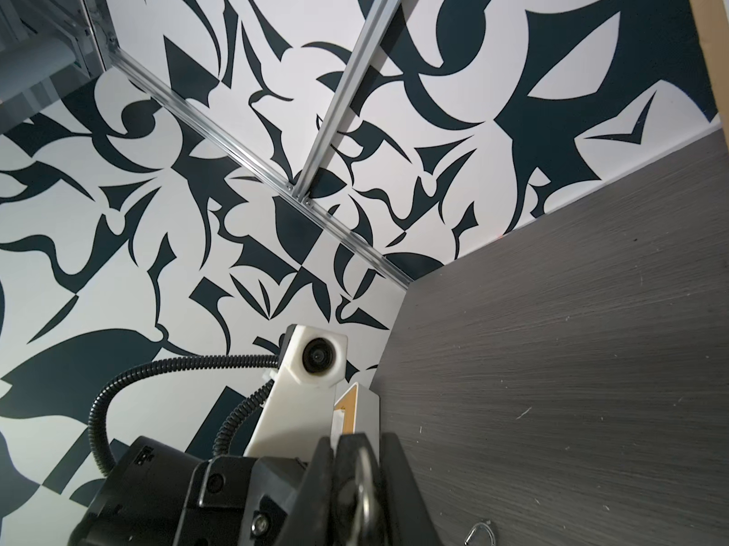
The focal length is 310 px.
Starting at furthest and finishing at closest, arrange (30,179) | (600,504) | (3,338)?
1. (30,179)
2. (3,338)
3. (600,504)

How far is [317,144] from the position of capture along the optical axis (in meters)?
0.674

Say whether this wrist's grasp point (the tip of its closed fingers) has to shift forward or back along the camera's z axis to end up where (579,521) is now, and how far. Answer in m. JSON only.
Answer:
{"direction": "forward", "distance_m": 0.171}

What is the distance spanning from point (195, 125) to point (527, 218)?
0.830 m

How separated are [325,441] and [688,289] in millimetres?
383

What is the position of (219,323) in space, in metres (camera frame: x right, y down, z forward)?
(-0.335, 0.109, 0.697)

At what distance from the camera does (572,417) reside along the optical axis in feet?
1.043

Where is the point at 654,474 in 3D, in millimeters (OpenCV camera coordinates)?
(228, 148, 245)

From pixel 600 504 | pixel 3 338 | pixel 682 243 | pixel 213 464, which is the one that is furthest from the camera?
pixel 3 338

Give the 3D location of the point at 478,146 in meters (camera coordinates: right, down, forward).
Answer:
(0.203, -0.212, 0.556)

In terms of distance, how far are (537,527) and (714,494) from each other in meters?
0.135

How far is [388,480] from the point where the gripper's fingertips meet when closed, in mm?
25

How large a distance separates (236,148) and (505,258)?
713 mm

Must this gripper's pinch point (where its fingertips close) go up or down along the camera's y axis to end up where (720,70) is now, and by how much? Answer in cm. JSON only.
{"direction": "up", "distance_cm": 22.0}

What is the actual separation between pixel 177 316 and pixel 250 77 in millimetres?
506

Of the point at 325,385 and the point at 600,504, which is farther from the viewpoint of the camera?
the point at 600,504

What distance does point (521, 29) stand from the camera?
417 mm

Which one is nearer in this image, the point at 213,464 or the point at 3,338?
the point at 213,464

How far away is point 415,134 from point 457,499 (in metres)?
0.552

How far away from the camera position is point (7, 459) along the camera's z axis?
48.7 centimetres

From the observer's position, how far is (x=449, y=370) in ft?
1.721

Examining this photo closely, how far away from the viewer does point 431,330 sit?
649 mm

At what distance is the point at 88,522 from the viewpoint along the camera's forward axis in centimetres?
15.9

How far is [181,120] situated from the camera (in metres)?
0.795

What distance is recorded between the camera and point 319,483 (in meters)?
0.070

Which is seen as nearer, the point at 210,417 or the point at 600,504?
the point at 600,504

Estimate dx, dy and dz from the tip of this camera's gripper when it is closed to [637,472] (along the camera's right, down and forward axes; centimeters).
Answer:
(22.6, 10.1, 16.0)
